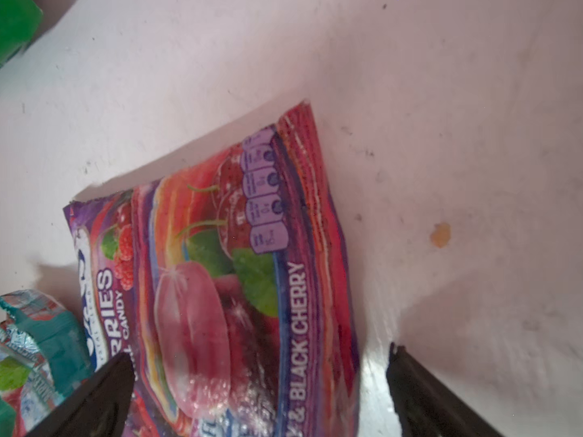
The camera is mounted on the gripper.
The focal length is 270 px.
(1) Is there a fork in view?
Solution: no
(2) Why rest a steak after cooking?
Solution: to keep it juicy
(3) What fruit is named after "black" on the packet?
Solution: cherry
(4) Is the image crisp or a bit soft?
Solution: a bit soft
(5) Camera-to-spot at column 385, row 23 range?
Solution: 9.4 centimetres from the camera.
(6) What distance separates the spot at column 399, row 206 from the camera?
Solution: Depth: 10.1 centimetres.
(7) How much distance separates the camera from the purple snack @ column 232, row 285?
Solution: Roughly 8.6 centimetres.
